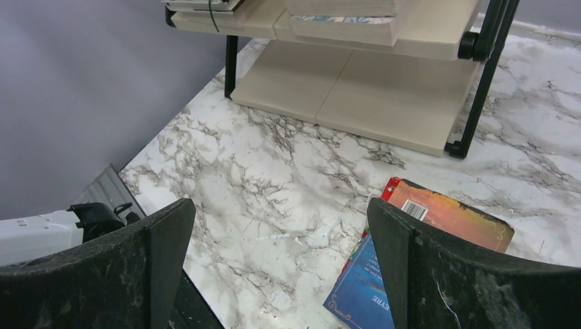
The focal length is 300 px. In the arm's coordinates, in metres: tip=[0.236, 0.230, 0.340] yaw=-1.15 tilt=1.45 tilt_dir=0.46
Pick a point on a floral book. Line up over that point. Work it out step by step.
Floral book: at (355, 301)
Going straight down, the gripper lands at: (362, 294)
Offset right in the image ≈ -0.009 m
Offset up in the image ≈ -0.009 m
Image right, in the arm's axes = (cos(yaw), sin(yaw)) = (cos(-1.15), sin(-1.15)) = (0.408, -0.913)
Image up, in the arm's axes = (-sin(yaw), cos(yaw)) = (0.913, 0.408)
Move = offset right * image right + offset up * image up = -0.009 * (0.408, -0.913) + (-0.009) * (0.913, 0.408) = (-0.012, 0.005) m
Goal = tip + move = (0.236, 0.230) + (-0.012, 0.005) = (0.224, 0.235) m
Distance to move = sqrt((-0.012)^2 + 0.005^2) = 0.013 m
Lined up before the move (within 0.02 m)? 0.013 < 0.02, so yes
